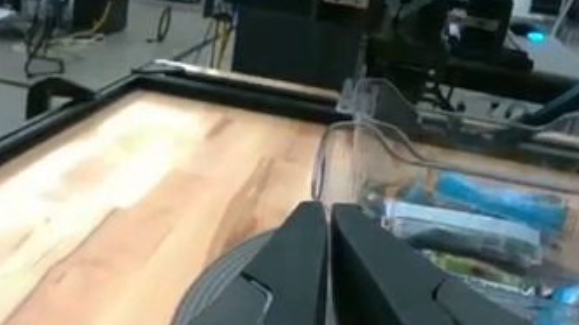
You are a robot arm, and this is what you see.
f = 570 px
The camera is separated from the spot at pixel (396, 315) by 0.07 meters.
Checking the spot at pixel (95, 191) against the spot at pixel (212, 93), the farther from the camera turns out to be the spot at pixel (212, 93).
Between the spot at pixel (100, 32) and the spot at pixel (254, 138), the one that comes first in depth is the spot at pixel (254, 138).
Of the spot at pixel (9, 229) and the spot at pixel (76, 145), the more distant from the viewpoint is the spot at pixel (76, 145).
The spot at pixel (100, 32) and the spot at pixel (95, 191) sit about 3.03 meters from each other.
